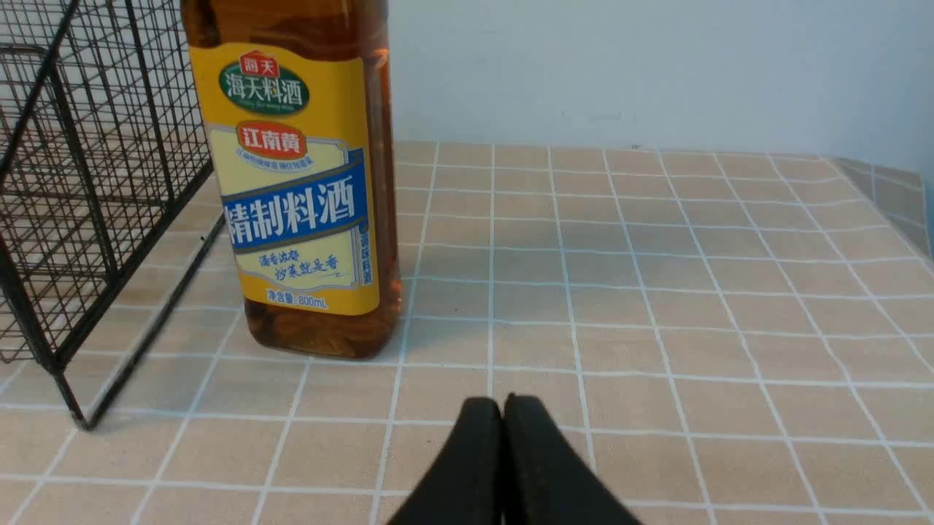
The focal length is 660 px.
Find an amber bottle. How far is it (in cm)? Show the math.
Position in the image: (292, 182)
Opposite edges: (219, 182), (393, 174)
Size in the image = sqrt((393 - 219)^2 + (182 - 174)^2) = 174 px
Real size: about 7.5 cm
Distance from the camera = focal length * real size / size in the image = 660 * 7.5 / 174 = 28.4 cm
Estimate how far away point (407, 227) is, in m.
0.465
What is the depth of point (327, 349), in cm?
34.6
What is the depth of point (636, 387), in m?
0.344
